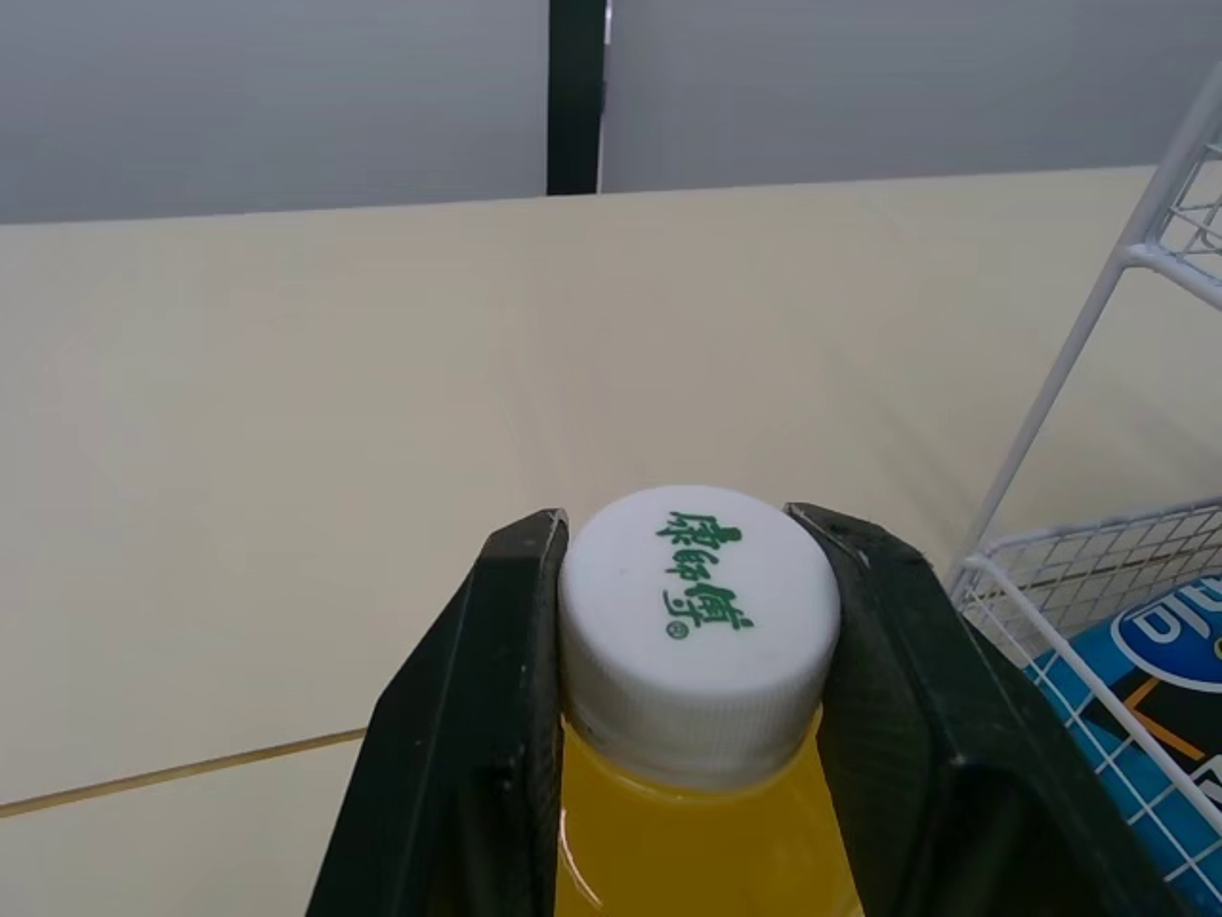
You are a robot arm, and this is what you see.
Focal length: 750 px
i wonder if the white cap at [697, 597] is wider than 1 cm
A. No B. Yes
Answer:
B.
